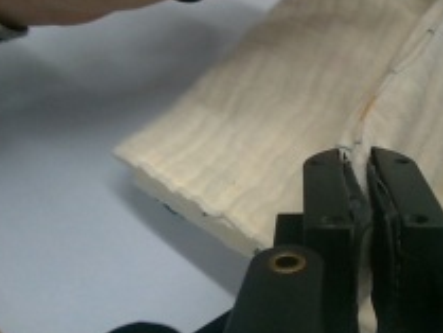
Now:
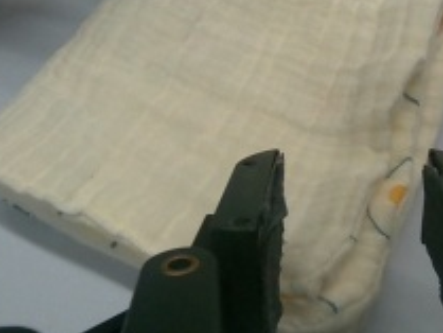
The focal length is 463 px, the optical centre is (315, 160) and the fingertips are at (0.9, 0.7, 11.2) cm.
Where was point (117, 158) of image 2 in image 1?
[256, 165]
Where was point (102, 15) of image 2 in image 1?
[247, 40]
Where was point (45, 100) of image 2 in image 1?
[198, 111]
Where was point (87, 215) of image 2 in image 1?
[227, 218]
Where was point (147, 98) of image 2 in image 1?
[282, 112]
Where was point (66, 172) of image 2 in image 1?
[212, 176]
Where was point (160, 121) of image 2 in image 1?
[294, 134]
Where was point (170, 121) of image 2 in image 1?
[304, 134]
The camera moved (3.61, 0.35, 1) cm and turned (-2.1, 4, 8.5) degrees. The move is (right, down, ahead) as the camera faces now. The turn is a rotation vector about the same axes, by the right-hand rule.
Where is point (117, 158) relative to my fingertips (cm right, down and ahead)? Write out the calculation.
Same point in image 1: (256, 165)
Lens distortion: small
Without the rotation = (256, 165) rotated by (2.1, -4, -8.5) degrees = (223, 159)
Shift in x = 223 - 117 = 106 px
Pixels from centre = 223 - 315 = -92 px
Depth = (focal length * move right - pixels from centre * move ahead) / shift = (463 * 3.61 - (-92) * 1) / 106 = (1671.43 - (-92)) / 106 = 1763.43 / 106 = 16.6 cm
Right of the camera = (x - centre x) * depth / focal length = (117 - 315) * 16.6 / 463 = -7.1 cm
Down from the camera = (y - centre y) * depth / focal length = (158 - 160) * 16.6 / 463 = -0.1 cm
From the fingertips = (right, down, depth) - fingertips = (-7.1, -0.1, 16.6) - (0.9, 0.7, 11.2) = (-8.0, -0.8, 5.4) cm
If I closed now, would that point be between the fingertips? no
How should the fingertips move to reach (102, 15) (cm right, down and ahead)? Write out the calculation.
Same point in image 1: (247, 40)
Lens distortion: small
Without the rotation = (247, 40) rotated by (2.1, -4, -8.5) degrees = (194, 34)
Shift in x = 194 - 102 = 92 px
Pixels from centre = 194 - 315 = -121 px
Depth = (focal length * move right - pixels from centre * move ahead) / shift = (463 * 3.61 - (-121) * 1) / 92 = (1671.43 - (-121)) / 92 = 1792.43 / 92 = 19.5 cm
Right of the camera = (x - centre x) * depth / focal length = (102 - 315) * 19.5 / 463 = -9.0 cm
Down from the camera = (y - centre y) * depth / focal length = (15 - 160) * 19.5 / 463 = -6.1 cm
From the fingertips = (right, down, depth) - fingertips = (-9.0, -6.1, 19.5) - (0.9, 0.7, 11.2) = (-9.9, -6.8, 8.3) cm
If I closed now, would that point be between the fingertips? no
